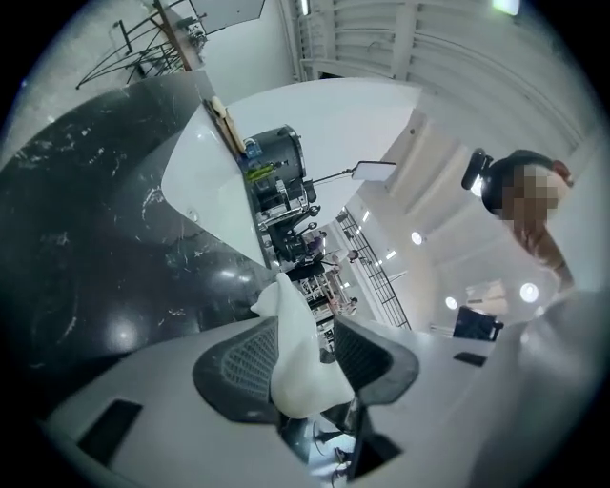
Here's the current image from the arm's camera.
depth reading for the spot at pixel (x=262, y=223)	0.5 m.
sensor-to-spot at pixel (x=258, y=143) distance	1.1 m.
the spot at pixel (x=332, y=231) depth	6.3 m.
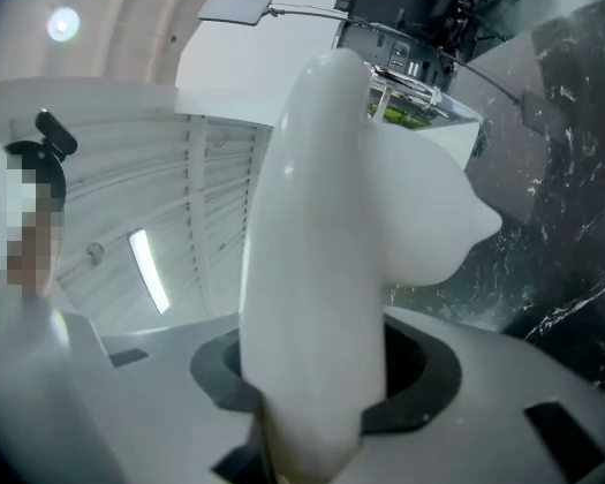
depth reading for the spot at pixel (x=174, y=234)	2.2 m.
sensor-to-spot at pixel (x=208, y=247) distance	3.0 m.
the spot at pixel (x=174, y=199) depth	2.0 m.
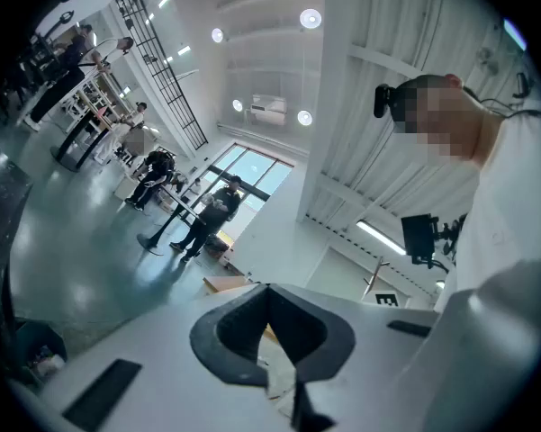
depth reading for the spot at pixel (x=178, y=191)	4.4 m.
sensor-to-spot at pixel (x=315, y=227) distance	4.0 m.
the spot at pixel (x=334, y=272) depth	3.6 m.
